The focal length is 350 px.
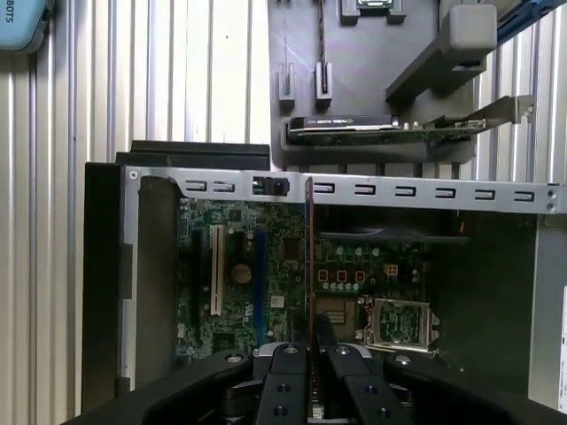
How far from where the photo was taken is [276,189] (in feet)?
0.62

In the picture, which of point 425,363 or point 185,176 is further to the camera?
point 185,176

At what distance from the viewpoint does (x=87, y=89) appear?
0.35 m

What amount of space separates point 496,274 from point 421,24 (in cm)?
25.6

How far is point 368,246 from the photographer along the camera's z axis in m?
0.35

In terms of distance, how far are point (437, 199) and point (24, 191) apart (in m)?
0.39

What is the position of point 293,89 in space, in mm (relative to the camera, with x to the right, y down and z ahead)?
(9, -126, 347)

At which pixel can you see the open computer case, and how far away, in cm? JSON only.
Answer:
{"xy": [398, 190], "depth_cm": 18.9}

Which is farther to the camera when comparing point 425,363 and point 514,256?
point 514,256

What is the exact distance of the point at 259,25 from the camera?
1.156 ft

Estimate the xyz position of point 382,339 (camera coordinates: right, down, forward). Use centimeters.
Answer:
(9.8, 12.3, 34.8)

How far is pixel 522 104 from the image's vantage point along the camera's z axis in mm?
236

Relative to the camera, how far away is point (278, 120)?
0.35 metres

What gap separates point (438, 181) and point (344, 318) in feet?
0.66

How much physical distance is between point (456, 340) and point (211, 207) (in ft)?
0.83

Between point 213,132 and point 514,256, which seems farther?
point 213,132

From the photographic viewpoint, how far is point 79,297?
35.9cm

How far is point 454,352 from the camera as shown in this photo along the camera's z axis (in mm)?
299
